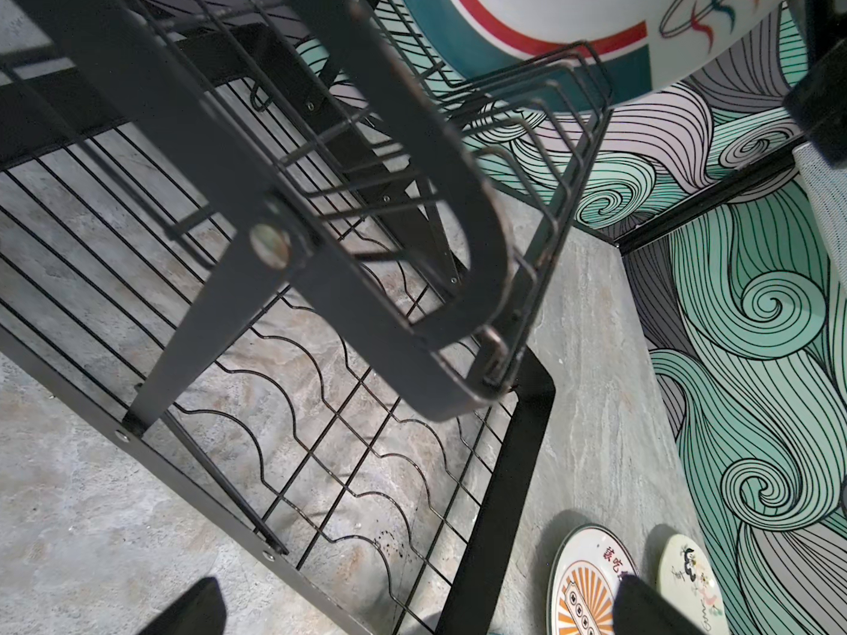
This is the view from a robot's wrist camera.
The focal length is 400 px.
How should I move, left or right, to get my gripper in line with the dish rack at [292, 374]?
Left

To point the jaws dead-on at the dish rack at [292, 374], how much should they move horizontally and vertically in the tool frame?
Left: 9.6 cm / down: 6.1 cm

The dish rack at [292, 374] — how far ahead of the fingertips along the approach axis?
20.7 cm

